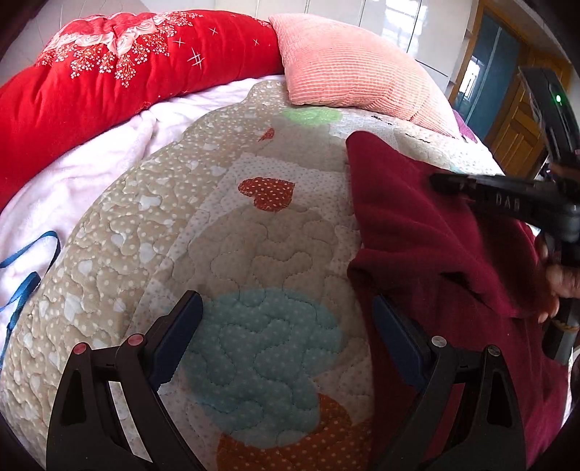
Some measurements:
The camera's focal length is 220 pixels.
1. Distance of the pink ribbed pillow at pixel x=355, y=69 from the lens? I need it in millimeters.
Roughly 265 mm
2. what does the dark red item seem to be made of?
It looks like soft fabric.
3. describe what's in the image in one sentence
A bed with a patterned quilt and red and pink pillows, with a dark red garment lying on it, black gripper fingers at the bottom edge and another black gripper at the right.
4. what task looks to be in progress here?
Handling or folding a garment
